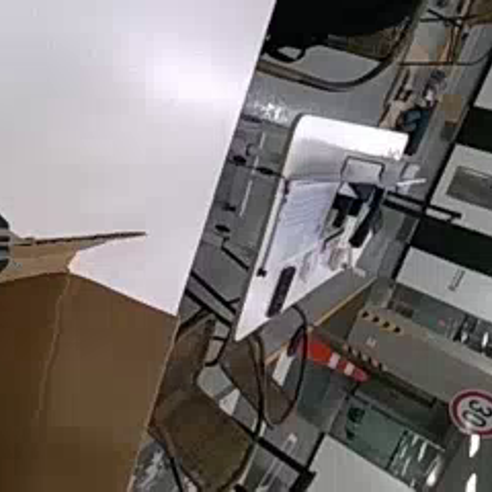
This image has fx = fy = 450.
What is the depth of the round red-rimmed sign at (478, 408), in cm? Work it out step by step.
Actual size: about 41.1 cm
Endpoints: (478, 390), (478, 433)
Size in the image = 433 - 390 = 43 px
Distance from the camera = focal length * actual size / size in the image = 450 * 41.1 / 43 = 430.1 cm
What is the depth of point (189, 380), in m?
1.786
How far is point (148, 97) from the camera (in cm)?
39.8
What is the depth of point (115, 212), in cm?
42.6
